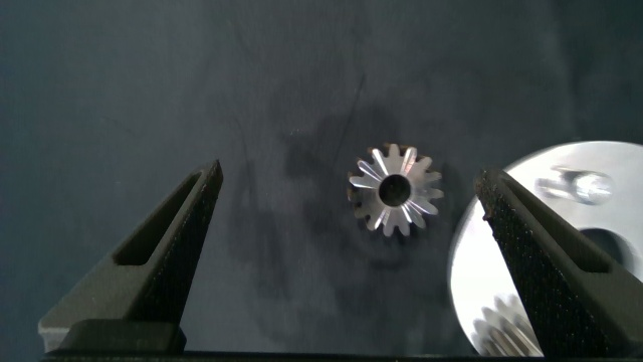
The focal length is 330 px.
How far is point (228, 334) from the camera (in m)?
0.188
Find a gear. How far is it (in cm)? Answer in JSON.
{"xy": [392, 194], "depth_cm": 15.2}
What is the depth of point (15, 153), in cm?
18.0
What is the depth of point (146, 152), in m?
0.176
